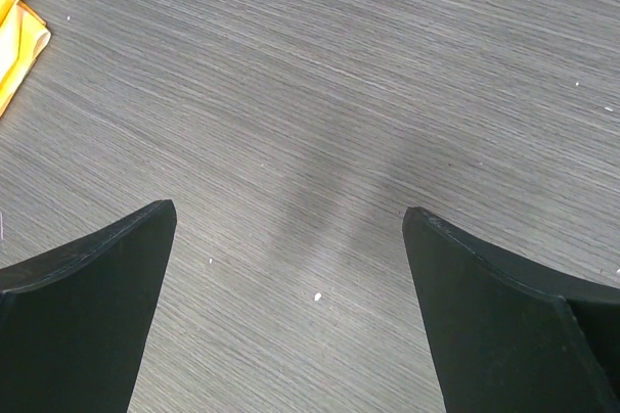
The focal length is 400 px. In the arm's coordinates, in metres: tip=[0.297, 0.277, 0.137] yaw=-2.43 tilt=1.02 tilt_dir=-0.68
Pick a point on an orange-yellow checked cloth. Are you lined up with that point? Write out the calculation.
Orange-yellow checked cloth: pixel (7, 35)
Where the gripper would land if it went straight down: (341, 216)
Offset right in the image ≈ -0.284 m
Offset up in the image ≈ 0.154 m
Image right, in the arm's axes = (cos(yaw), sin(yaw)) = (cos(-2.43), sin(-2.43)) = (-0.757, -0.653)
Image up, in the arm's axes = (-sin(yaw), cos(yaw)) = (0.653, -0.757)
Move = offset right × image right + offset up × image up = -0.284 × (-0.757, -0.653) + 0.154 × (0.653, -0.757) = (0.316, 0.069) m
Goal = tip + move = (0.297, 0.277) + (0.316, 0.069) = (0.613, 0.346) m
Length of the move = √(0.316² + 0.069²) = 0.323 m
Lined up (within 0.02 m)? 0.323 ≥ 0.02, so no
